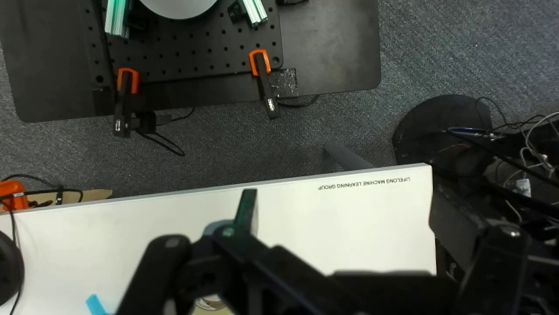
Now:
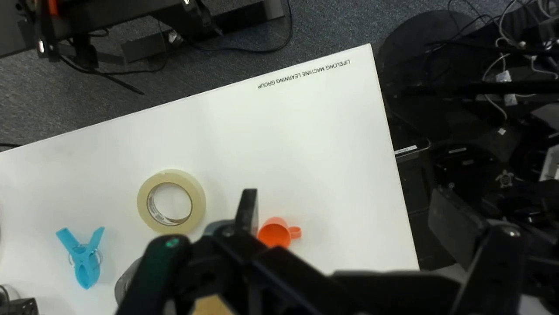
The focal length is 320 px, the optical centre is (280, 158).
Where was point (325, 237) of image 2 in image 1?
out of view
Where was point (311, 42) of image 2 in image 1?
[336, 104]
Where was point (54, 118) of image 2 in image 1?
[66, 136]
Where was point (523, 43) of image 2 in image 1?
[545, 156]
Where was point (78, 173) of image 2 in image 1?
[122, 243]
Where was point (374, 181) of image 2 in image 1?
hidden
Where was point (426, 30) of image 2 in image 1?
[445, 111]
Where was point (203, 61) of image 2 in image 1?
[229, 104]
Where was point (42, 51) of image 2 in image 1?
[117, 130]
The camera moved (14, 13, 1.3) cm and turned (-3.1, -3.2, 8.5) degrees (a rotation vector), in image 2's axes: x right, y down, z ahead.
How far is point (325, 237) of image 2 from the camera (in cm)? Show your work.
Same point in image 1: out of view, so can't triangulate
Depth by eye ≈ 60.8 cm
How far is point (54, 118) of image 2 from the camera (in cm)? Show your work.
Same point in image 1: (66, 136)
Lens distortion: small
Without the rotation = (66, 136) rotated by (3.1, 3.2, -8.5) degrees = (88, 149)
Disparity in x = 88 − 54 = 34 px
Pixels from centre = 88 − 280 = -192 px
Depth = (focal length × move right − pixels from centre × move ahead) ÷ disparity = (320 × 14 − (-192) × 1.3) ÷ 34 = (4480 − (-249.6)) ÷ 34 = 4729.6 ÷ 34 = 139.1 cm
